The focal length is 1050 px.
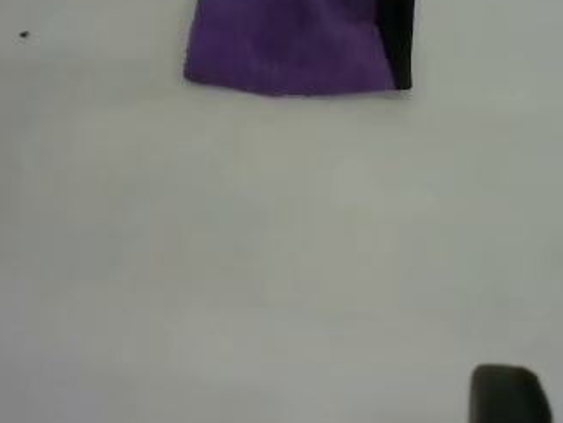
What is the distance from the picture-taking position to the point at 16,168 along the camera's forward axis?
0.536m

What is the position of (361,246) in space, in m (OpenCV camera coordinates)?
(0.039, 0.017, 0.516)

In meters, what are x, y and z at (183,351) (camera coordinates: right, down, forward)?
(-0.045, 0.064, 0.491)

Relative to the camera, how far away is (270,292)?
0.504 m

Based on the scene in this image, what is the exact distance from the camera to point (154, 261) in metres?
0.512

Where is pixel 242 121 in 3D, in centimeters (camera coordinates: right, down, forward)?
(-2.0, -4.7, 54.9)

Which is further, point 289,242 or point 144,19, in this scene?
point 144,19

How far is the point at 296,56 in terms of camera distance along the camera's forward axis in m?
0.563

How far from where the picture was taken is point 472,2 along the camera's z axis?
587 millimetres

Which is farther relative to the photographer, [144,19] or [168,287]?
[144,19]

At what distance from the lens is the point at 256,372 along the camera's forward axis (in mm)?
486

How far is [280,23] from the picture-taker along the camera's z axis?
567 millimetres

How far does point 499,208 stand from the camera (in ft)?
1.724

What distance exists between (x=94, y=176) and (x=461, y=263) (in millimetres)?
188

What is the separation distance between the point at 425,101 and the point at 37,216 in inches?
8.20

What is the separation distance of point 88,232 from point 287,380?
12.3 cm

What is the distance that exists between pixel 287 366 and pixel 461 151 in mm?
147

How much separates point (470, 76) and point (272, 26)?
0.111 m

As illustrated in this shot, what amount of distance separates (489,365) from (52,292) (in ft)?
0.679

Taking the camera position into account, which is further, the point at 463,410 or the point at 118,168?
the point at 118,168

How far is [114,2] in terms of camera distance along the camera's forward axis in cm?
58.6
